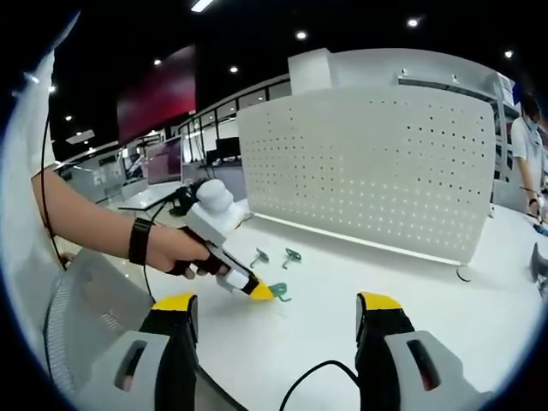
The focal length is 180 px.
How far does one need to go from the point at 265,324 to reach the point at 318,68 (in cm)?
302.2

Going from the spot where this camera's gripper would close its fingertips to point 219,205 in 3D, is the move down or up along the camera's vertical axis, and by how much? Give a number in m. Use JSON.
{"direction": "up", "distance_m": 0.064}

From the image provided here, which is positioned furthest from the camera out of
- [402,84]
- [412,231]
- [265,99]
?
[265,99]

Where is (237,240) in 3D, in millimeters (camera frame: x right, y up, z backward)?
(-111, -81, -499)

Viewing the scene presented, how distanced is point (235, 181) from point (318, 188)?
2.103m

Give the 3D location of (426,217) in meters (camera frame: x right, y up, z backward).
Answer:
(0.321, -0.011, -0.290)

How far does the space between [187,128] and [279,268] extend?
664.6 centimetres

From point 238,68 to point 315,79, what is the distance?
1.916 m

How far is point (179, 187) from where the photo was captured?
0.734 meters

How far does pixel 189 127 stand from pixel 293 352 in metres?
6.807

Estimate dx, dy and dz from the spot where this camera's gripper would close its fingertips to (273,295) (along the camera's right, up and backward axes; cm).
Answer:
(-1.7, -8.5, -15.1)

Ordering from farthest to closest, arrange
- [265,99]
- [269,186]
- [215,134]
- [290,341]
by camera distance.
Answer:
[215,134] → [265,99] → [269,186] → [290,341]

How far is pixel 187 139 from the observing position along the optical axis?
546.1cm

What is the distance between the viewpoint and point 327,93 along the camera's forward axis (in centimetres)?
33.5

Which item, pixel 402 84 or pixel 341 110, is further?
pixel 402 84

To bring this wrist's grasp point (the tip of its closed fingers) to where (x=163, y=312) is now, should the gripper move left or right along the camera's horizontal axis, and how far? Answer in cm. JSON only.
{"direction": "left", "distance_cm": 7.4}

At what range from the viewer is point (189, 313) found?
0.081 m

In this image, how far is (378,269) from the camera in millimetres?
321

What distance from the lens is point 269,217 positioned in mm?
609

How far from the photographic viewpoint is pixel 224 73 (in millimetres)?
3045

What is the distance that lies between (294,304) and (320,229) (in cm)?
25.8

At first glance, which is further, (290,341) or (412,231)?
(412,231)

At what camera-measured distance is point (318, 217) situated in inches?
18.89

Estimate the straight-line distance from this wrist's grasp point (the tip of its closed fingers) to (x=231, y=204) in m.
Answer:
0.150

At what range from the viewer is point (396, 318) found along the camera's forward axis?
6.7 centimetres

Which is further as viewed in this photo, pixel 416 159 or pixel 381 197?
pixel 381 197

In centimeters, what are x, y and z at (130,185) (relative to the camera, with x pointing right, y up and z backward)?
(-313.6, 56.4, -291.1)
